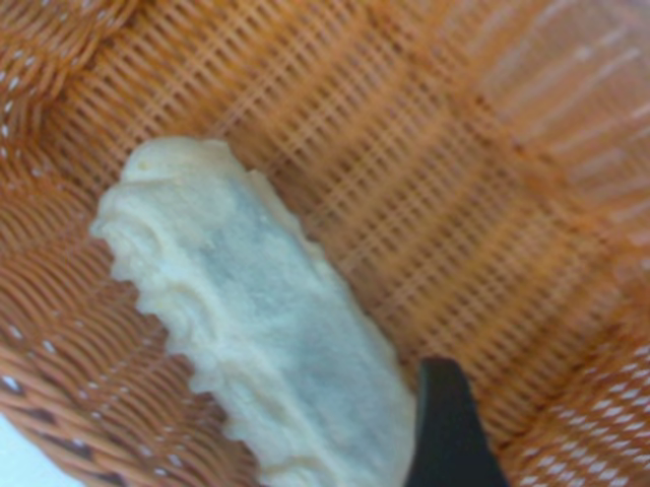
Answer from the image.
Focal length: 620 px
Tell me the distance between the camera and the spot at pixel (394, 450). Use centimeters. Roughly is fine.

approx. 20 cm

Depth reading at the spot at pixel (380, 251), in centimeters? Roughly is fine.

approx. 24 cm

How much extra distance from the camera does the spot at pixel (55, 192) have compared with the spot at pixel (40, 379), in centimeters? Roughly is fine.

approx. 5 cm

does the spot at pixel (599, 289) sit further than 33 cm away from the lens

no

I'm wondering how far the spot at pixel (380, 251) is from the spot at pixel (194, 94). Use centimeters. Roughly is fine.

approx. 9 cm

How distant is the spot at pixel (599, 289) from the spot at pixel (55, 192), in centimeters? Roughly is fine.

approx. 21 cm

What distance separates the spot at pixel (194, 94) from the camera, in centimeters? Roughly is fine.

approx. 23 cm

